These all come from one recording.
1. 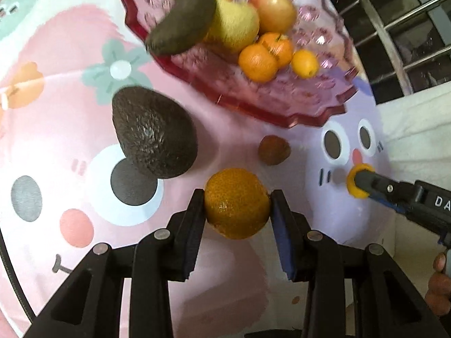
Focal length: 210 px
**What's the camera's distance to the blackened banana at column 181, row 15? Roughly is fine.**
11 centimetres

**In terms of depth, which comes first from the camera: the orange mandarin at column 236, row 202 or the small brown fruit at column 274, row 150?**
the orange mandarin

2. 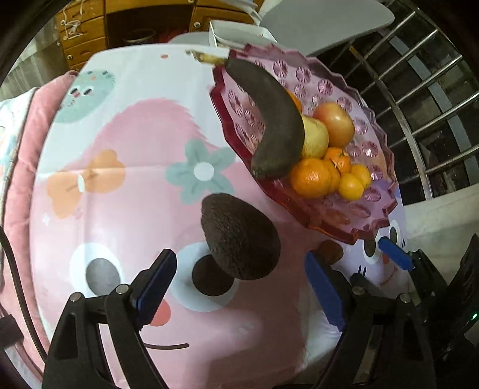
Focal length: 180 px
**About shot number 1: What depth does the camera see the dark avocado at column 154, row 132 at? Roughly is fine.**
12 centimetres

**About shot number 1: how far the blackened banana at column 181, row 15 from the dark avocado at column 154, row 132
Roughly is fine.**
8 centimetres

